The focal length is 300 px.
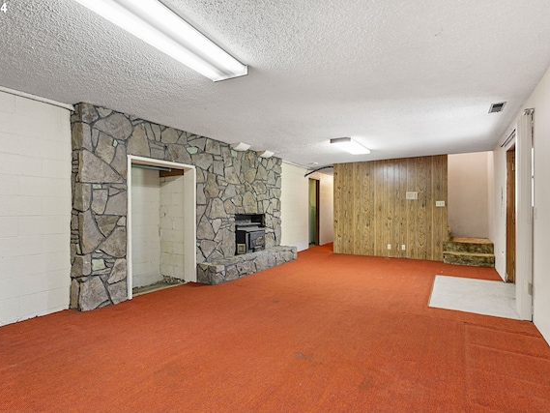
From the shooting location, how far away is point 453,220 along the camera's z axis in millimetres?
7863

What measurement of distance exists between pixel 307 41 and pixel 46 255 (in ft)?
11.3

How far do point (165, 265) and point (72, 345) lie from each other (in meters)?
2.61

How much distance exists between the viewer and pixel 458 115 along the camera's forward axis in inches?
154

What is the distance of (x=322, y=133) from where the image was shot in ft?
16.0

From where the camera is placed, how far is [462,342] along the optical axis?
8.81 ft

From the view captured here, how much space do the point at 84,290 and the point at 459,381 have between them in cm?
369

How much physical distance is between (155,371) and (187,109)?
111 inches

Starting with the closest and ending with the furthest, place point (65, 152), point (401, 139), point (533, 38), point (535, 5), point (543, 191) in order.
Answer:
1. point (535, 5)
2. point (533, 38)
3. point (543, 191)
4. point (65, 152)
5. point (401, 139)

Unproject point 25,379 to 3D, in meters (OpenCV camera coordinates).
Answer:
(-1.74, 1.21, 2.10)

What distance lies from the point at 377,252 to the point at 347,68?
5734mm

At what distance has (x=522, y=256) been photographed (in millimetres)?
3308

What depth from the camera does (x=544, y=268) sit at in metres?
2.76

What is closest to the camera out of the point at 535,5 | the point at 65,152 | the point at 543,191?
the point at 535,5

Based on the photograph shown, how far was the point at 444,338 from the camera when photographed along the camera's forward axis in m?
2.78

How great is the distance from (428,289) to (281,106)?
10.9 ft

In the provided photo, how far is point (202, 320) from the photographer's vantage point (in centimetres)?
322

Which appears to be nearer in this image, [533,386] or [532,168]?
[533,386]

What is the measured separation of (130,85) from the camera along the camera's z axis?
2.96 metres

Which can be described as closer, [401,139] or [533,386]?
[533,386]

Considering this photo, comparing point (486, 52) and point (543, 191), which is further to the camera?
point (543, 191)

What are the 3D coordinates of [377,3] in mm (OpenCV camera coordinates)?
(595, -1180, 1771)

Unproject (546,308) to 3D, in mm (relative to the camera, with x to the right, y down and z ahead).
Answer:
(2409, 901, 2716)
